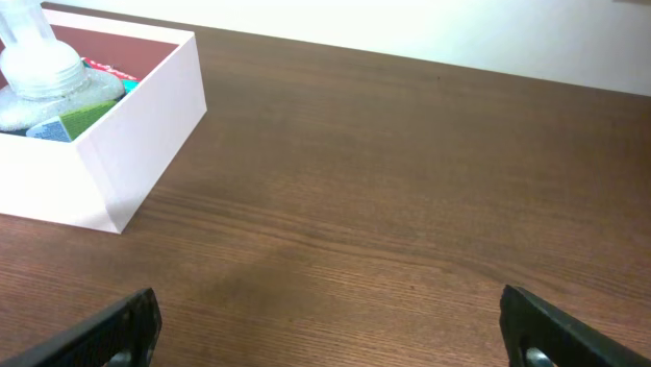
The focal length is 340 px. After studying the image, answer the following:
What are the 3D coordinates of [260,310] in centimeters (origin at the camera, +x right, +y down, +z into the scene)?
(-4.6, 8.9, 23.8)

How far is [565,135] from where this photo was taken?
0.444 m

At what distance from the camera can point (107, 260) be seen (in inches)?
9.95

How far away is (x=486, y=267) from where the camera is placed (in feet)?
0.927

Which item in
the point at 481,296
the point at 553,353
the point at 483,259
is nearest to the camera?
the point at 553,353

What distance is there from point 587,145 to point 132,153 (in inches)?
20.31

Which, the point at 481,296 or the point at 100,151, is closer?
the point at 100,151

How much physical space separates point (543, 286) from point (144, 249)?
12.65 inches

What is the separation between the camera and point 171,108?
0.315 m

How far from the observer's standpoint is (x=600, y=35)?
0.514 metres

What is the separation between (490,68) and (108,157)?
57.5cm

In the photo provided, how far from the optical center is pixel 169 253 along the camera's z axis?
10.33 inches

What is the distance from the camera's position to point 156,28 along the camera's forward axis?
34.1 centimetres

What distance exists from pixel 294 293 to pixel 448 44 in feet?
1.612

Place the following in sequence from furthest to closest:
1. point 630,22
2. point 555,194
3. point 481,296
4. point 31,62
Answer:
point 630,22
point 555,194
point 481,296
point 31,62

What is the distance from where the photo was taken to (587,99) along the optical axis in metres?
0.522

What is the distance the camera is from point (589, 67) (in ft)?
1.792

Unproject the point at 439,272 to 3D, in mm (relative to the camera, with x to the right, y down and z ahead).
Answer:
(92, 72, 274)

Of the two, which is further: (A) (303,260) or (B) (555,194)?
(B) (555,194)

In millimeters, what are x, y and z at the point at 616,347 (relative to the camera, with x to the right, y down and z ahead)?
(54, 30, 63)

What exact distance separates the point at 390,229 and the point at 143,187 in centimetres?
22.0

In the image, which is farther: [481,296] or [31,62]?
[481,296]

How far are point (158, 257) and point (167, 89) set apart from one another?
5.87 inches
